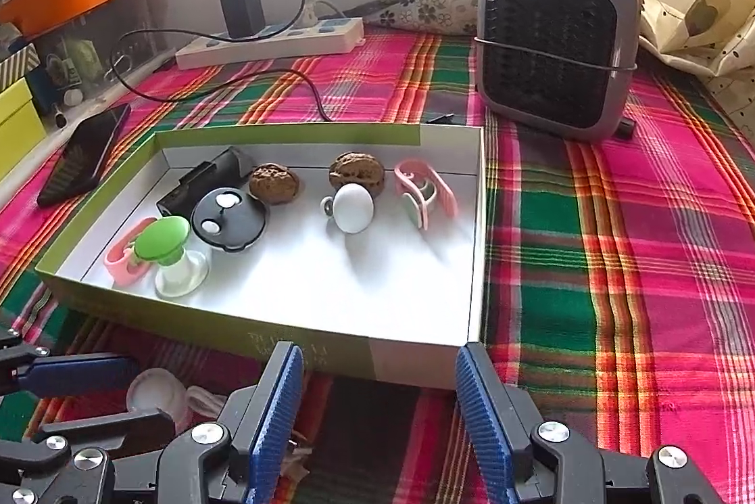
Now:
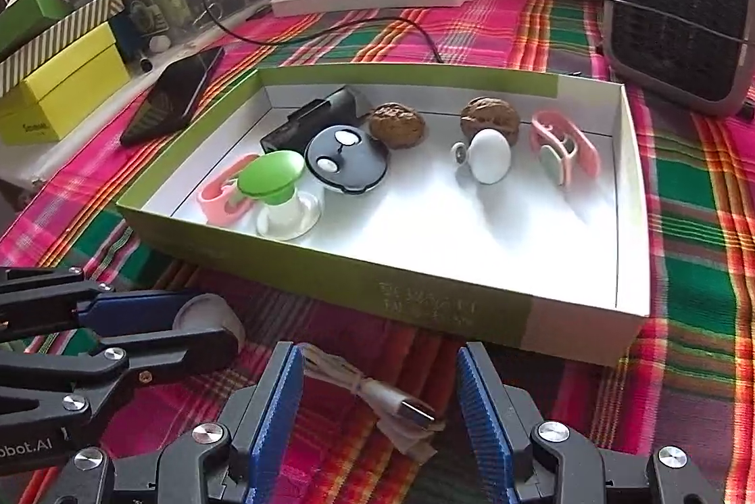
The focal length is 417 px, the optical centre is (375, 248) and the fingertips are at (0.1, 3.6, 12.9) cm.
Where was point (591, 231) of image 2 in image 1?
[447, 269]
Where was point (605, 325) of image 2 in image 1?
[440, 357]
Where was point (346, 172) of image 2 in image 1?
[227, 232]
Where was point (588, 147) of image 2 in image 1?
[446, 191]
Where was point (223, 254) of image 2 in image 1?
[127, 312]
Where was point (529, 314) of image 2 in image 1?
[371, 353]
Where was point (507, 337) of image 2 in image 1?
[363, 372]
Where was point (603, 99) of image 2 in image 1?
[465, 142]
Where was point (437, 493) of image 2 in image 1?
out of view
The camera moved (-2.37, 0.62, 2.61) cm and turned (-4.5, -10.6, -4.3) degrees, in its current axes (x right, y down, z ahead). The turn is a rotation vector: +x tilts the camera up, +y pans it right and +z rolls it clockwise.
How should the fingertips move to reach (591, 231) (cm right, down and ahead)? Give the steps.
In image 1: (447, 269)
Lens distortion: too large to triangulate
Estimated depth ≈ 16.7 cm
Right of the camera ≈ 9.5 cm
Down from the camera ≈ -0.7 cm
Offset = (right, down, depth) - fingertips = (9.5, -0.7, 16.7) - (0.1, 3.6, 12.9) = (9.4, -4.3, 3.8) cm
Would the fingertips close on that exact spot? no
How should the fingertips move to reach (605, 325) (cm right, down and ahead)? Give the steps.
In image 1: (440, 357)
Lens distortion: too large to triangulate
Estimated depth ≈ 11.1 cm
Right of the camera ≈ 7.0 cm
Down from the camera ≈ 2.3 cm
Offset = (right, down, depth) - fingertips = (7.0, 2.3, 11.1) - (0.1, 3.6, 12.9) = (6.9, -1.3, -1.8) cm
Would the fingertips close on that exact spot? no
